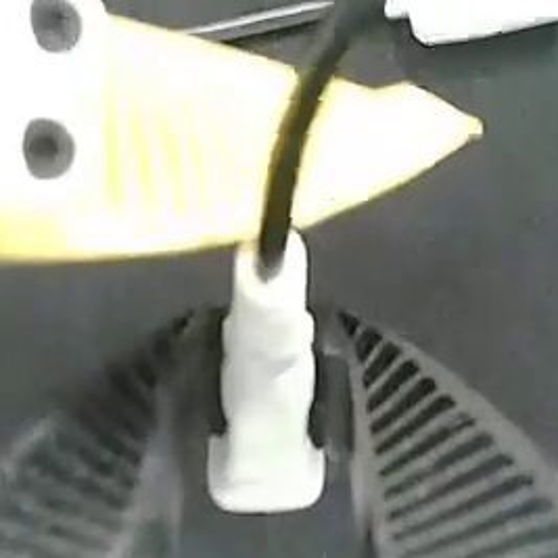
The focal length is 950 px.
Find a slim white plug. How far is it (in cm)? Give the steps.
Location: (264, 429)
Endpoints: (220, 374), (314, 374)
Span in the image = 314 − 220 = 94 px
Actual span ≈ 1.2 cm
Distance = focal length × actual span / span in the image = 950 × 1.2 / 94 = 12.1 cm
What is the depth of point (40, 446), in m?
0.095
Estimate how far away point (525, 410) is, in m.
0.240
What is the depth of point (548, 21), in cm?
26.2
